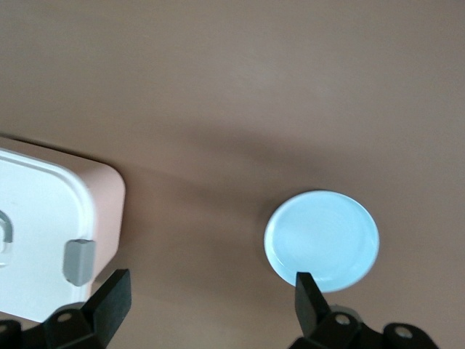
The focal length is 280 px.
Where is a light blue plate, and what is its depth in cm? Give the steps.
Location: (322, 234)
Opposite edges: (266, 227), (377, 253)
Size in the image = sqrt((377 - 266)**2 + (253 - 227)**2) = 114 px
Physical size ~ 18.8 cm
Depth = focal length * physical size / size in the image = 280 * 18.8 / 114 = 46.2 cm
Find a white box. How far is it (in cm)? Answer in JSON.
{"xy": [62, 200], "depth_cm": 34.7}
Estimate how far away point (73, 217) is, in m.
0.351
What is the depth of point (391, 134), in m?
0.433
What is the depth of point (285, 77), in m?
0.432
